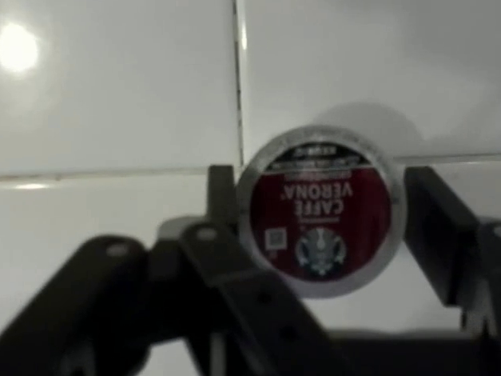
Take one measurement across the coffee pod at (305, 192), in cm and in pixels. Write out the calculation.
True span ≈ 5.0 cm
Edges: (256, 153), (389, 261)
Apparent span = √((389 - 256)² + (261 - 153)²) = 171 px
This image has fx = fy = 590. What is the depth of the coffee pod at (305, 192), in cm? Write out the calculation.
Depth = focal length · true span / apparent span = 590 · 5.0 / 171 = 17.3 cm
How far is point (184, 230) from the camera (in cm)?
12.7
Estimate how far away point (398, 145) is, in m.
0.213
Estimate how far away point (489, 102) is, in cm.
20.9
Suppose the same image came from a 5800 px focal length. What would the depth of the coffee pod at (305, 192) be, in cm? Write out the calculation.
Depth = focal length · true span / apparent span = 5800 · 5.0 / 171 = 169.6 cm
